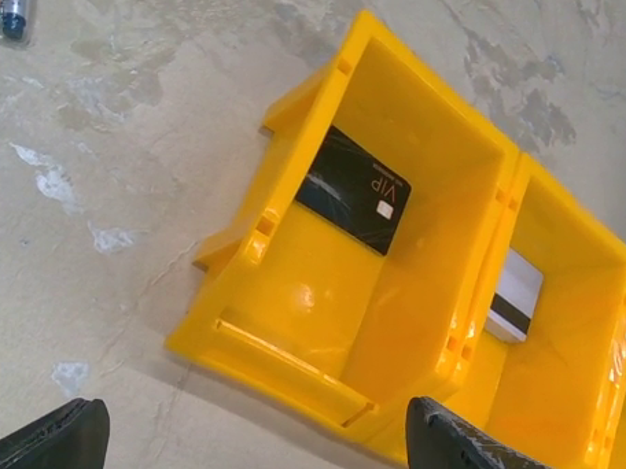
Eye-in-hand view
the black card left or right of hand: Right.
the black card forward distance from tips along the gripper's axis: 0.212 m.
